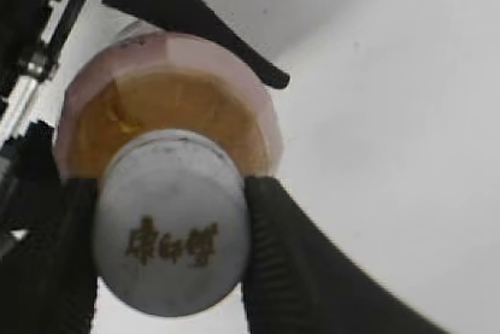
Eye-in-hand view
Operator: If this image were split down the middle into two tiles, which tile would lack the bottle located at (169, 119), left or right?
Robot: Right
Operator: Printing this photo line by line beginning at the top, would the white cap located at (171, 229) start printing earlier than the bottle located at (169, 119)?
Robot: No
Operator: A graduated filter darkens the photo progressively toward its top edge. Which of the bottle located at (169, 119) or the white cap located at (171, 229) gets darkened more?
Robot: The bottle
